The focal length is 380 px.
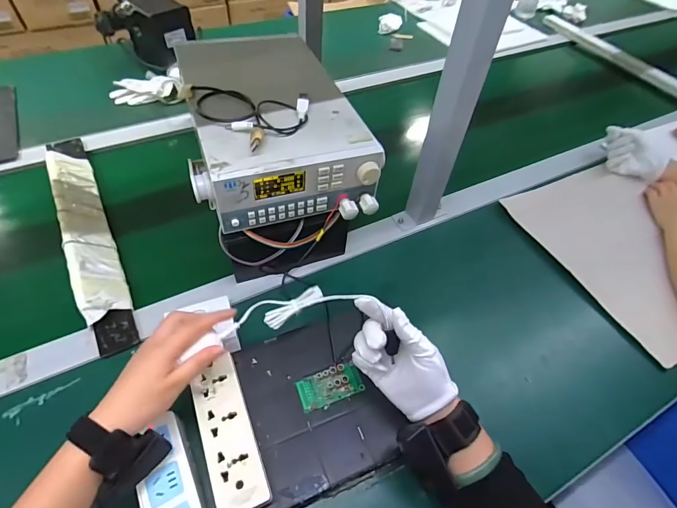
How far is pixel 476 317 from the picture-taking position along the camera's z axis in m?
0.614

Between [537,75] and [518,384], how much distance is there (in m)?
1.344

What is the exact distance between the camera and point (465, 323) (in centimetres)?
61.9

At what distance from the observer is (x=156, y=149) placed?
807 millimetres

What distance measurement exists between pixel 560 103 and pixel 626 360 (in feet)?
3.766

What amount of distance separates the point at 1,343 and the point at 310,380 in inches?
37.35

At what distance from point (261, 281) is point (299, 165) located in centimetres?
21.2

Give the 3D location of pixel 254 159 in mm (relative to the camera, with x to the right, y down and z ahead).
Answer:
(-99, -112, 451)

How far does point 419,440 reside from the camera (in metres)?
0.380

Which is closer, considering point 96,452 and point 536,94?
point 96,452

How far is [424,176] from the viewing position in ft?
2.006

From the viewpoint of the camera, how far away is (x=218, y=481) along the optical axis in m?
0.383

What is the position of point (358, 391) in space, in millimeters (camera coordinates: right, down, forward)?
(25, 172, 475)

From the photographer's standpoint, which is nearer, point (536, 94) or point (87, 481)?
point (87, 481)

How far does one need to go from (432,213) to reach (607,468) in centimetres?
57.9

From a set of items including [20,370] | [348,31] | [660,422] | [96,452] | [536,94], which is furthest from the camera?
[536,94]

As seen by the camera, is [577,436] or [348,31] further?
[348,31]

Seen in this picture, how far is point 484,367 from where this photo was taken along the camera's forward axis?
0.574 metres

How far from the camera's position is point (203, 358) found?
39.8cm

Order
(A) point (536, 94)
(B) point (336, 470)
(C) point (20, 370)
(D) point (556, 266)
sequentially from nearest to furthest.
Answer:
(B) point (336, 470), (C) point (20, 370), (D) point (556, 266), (A) point (536, 94)

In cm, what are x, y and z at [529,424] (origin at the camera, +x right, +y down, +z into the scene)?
(26.7, 23.8, 53.3)

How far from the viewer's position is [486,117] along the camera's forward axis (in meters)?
1.726

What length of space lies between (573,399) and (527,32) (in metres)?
1.212
